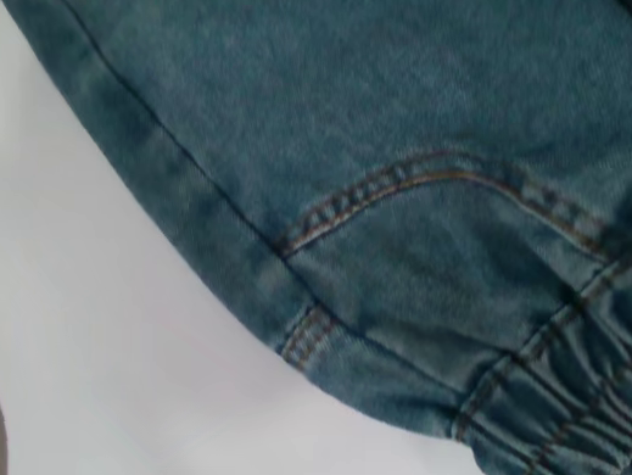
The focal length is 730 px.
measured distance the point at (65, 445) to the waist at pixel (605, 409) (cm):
20.2
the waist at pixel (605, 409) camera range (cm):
22.1
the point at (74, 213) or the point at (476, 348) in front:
point at (476, 348)
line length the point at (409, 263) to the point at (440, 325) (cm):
2.3
